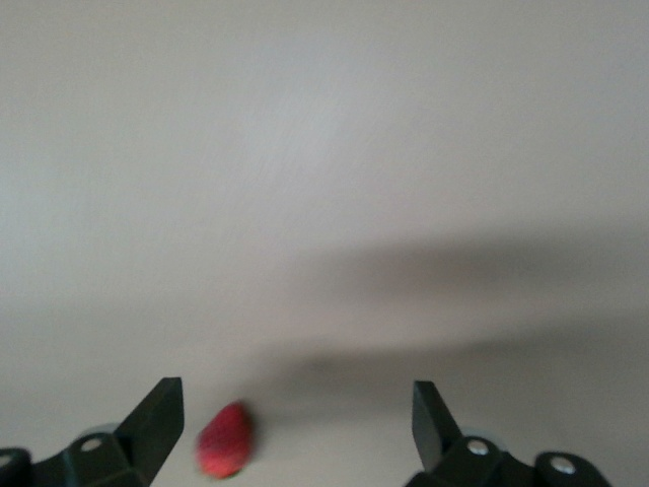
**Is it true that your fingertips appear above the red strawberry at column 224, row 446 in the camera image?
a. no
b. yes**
b.

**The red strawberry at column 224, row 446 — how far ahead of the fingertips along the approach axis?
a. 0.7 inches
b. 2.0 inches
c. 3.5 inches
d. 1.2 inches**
b.

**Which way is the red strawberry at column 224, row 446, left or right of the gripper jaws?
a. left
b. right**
a.

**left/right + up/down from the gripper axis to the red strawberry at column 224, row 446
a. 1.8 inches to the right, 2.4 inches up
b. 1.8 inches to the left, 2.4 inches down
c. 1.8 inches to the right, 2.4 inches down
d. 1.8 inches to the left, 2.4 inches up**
b.

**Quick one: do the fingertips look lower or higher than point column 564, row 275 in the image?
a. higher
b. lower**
b.

